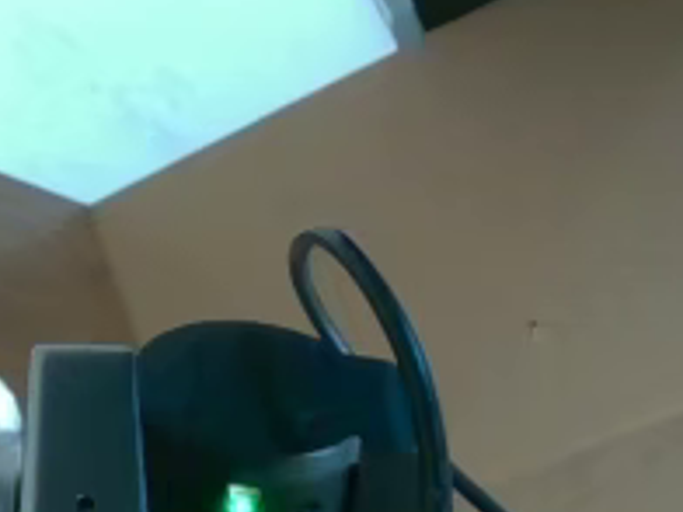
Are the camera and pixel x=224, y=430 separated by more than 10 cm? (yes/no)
Yes.
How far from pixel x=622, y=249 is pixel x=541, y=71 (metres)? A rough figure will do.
Around 0.18 m, point to point.
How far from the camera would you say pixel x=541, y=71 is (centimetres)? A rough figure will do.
Estimated at 112 cm.
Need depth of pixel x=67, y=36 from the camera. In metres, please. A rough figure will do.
The depth is 0.82 m.
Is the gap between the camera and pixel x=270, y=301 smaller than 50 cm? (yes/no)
No.
